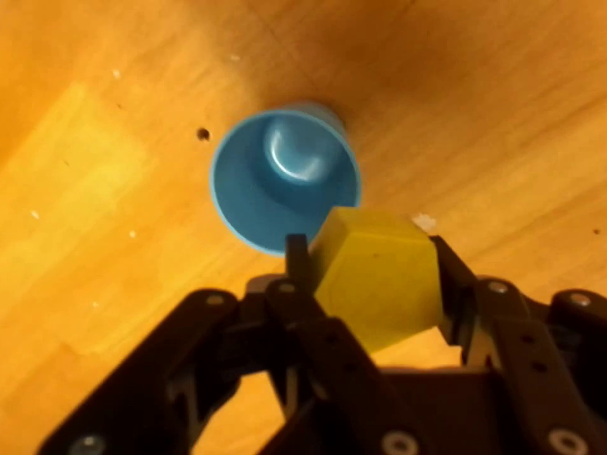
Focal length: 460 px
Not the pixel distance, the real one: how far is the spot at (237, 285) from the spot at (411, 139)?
172 millimetres
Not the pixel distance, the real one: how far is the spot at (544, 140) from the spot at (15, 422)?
561 millimetres
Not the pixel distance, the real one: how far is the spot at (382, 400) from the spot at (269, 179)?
233 millimetres
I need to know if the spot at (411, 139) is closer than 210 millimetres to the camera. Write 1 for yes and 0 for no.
0
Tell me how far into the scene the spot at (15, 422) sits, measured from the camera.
487 millimetres
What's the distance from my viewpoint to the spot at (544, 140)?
285 millimetres
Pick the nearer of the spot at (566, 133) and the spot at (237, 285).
The spot at (566, 133)
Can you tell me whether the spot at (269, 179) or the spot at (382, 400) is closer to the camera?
The spot at (382, 400)
